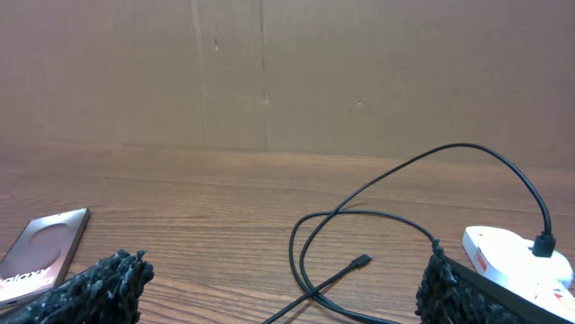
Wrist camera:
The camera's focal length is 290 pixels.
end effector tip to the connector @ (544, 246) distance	293mm
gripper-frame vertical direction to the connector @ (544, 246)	down
